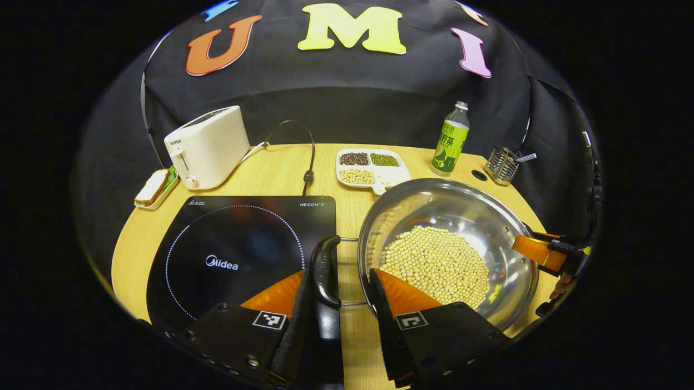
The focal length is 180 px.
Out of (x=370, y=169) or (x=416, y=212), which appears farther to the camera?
(x=370, y=169)

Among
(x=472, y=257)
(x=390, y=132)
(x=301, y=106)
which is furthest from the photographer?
(x=390, y=132)

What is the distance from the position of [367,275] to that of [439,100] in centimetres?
63.1

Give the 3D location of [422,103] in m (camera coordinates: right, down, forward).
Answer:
(0.253, -0.348, 0.480)

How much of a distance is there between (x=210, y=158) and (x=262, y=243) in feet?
0.762

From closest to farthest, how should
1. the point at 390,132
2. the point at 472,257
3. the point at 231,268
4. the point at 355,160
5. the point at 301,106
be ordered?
1. the point at 231,268
2. the point at 472,257
3. the point at 355,160
4. the point at 301,106
5. the point at 390,132

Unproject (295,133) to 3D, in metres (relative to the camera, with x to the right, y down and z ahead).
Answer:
(-0.166, -0.224, 0.523)

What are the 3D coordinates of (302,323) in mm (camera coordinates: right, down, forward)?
(-25, 82, 73)

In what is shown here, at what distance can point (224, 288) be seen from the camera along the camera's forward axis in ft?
0.405

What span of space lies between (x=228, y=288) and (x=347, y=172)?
28.6 cm

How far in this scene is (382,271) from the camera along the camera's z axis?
0.445ft

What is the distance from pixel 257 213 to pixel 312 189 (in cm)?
12.3

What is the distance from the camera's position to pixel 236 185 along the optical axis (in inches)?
12.18

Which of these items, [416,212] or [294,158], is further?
[294,158]

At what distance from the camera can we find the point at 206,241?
16.1cm

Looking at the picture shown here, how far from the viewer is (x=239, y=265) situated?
0.149m

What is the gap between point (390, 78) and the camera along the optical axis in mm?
420

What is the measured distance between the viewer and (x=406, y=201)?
22.3 cm

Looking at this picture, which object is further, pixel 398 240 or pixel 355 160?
pixel 355 160

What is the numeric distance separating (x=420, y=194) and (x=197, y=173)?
0.391 metres

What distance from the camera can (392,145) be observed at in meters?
0.589

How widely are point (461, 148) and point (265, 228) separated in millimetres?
390

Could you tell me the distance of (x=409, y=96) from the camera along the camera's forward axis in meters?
0.463
